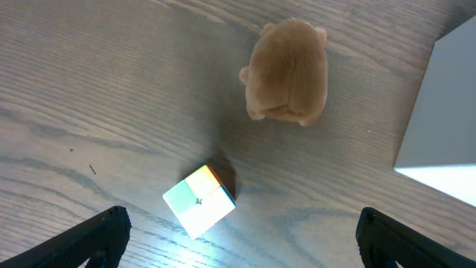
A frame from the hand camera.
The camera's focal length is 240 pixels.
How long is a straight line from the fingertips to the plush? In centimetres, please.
15.9
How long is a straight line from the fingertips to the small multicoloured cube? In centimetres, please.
13.5
